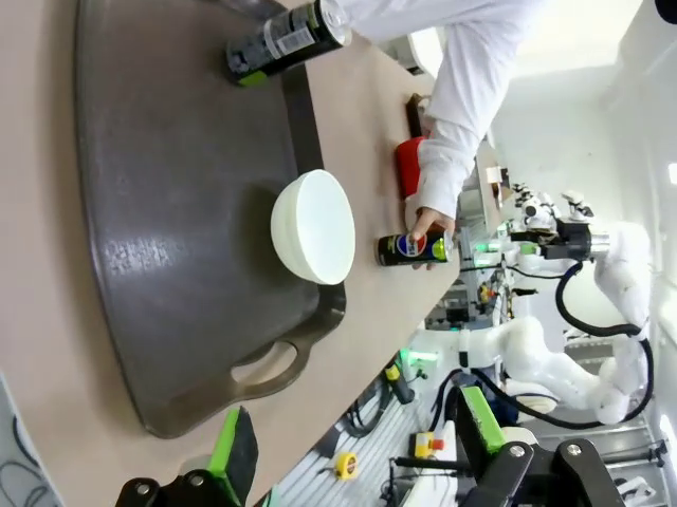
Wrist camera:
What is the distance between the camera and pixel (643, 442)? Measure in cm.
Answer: 304.7 cm
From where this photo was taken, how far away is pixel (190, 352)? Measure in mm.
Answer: 275 mm
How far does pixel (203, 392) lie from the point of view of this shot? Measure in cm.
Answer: 27.4 cm
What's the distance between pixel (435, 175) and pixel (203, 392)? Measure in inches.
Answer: 18.7 in
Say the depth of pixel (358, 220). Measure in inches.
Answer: 22.1 in
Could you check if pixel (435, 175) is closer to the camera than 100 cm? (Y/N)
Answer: Y
